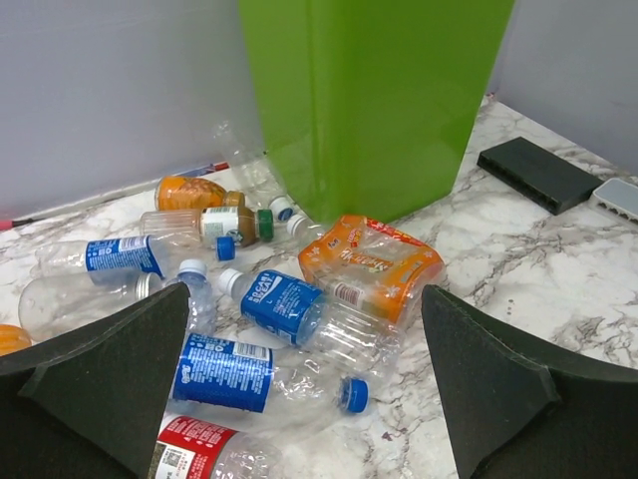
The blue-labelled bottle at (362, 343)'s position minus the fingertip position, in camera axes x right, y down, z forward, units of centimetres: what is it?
[5.0, 8.9, 27.5]
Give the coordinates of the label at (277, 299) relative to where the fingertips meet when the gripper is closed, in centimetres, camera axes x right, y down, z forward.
[-3.9, 3.7, 24.9]
